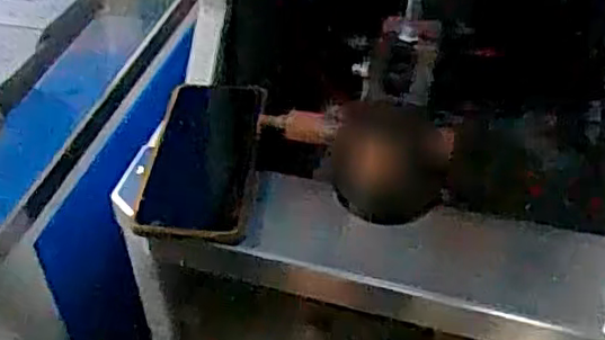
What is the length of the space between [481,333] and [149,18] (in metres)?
0.568

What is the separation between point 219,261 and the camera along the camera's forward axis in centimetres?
49.4

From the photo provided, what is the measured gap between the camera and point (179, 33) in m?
0.727

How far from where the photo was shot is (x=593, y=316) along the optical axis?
44.9 centimetres

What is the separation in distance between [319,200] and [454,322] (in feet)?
0.404

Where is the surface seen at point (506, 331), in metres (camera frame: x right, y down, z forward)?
(0.123, 0.099, 0.457)

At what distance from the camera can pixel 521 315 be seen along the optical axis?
0.449 m

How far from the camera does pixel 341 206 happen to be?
0.515m

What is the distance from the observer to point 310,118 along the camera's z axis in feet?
1.732

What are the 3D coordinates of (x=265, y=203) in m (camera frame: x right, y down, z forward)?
(-0.028, 0.024, 0.516)

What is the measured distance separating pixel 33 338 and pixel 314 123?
1.136 feet

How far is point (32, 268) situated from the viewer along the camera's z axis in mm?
637

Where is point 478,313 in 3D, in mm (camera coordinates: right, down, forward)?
(106, 88, 455)

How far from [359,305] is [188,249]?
123 mm

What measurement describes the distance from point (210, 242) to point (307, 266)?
0.226ft

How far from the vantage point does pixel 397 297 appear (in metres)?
0.467

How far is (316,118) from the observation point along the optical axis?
20.77 inches

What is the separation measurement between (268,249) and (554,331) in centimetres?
18.0
